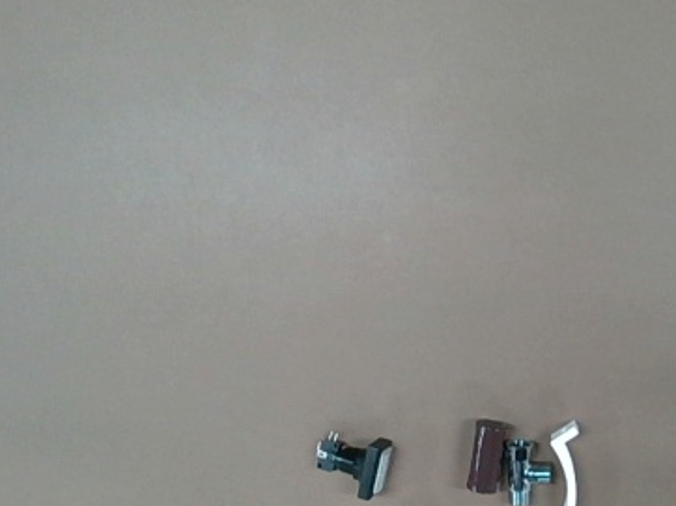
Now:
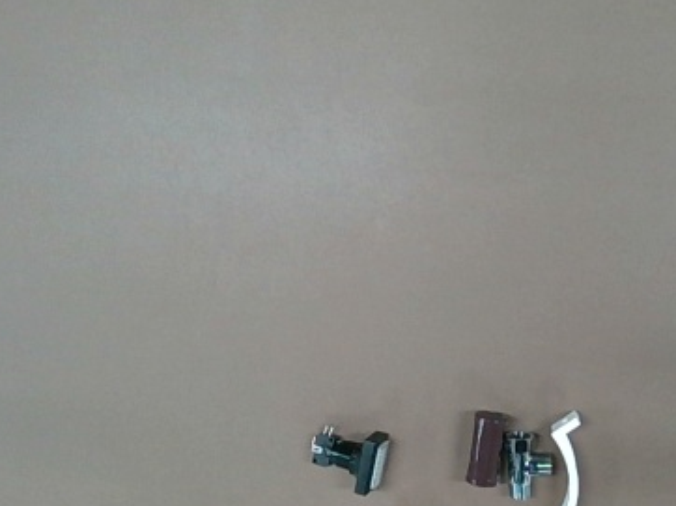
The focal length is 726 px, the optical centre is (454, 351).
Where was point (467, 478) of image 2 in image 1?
[468, 485]
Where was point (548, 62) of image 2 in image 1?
[551, 83]
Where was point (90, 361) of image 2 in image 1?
[104, 365]
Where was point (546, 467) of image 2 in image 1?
[544, 475]
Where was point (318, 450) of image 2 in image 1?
[323, 456]
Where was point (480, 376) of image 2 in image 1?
[482, 385]
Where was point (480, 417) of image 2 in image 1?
[481, 425]
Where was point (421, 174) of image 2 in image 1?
[427, 189]
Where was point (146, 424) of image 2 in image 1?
[156, 427]
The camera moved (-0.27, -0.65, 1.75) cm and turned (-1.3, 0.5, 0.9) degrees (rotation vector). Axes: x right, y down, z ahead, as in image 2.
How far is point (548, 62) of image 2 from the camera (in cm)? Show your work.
Same point in image 1: (551, 83)
Lens distortion: small
With the camera's turn undone = (551, 83) rotated by (1.3, -0.5, -0.9) degrees = (541, 63)
Shift in x = 541 − 548 = -7 px, too small to triangulate
Depth by eye ≈ 58.4 cm
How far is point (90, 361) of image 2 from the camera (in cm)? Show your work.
Same point in image 1: (104, 365)
Lens distortion: small
With the camera's turn undone = (104, 365) rotated by (1.3, -0.5, -0.9) degrees = (96, 354)
Shift in y = 354 − 361 = -7 px, too small to triangulate
Depth by eye ≈ 64.9 cm
